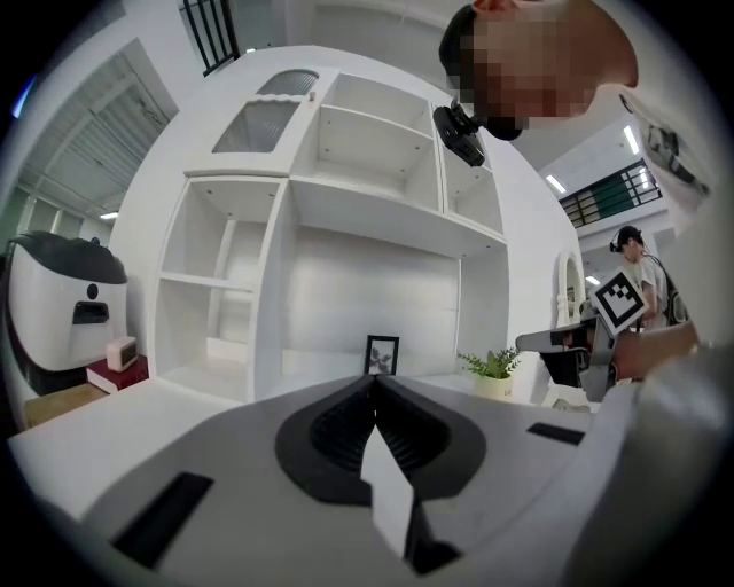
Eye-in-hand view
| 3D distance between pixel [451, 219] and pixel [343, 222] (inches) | 12.7 |
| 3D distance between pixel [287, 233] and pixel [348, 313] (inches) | 13.7 |
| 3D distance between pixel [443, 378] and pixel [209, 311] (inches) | 36.5 |
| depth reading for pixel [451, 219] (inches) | 17.0 |
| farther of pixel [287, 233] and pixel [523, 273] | pixel [523, 273] |
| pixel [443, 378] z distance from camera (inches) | 23.2 |
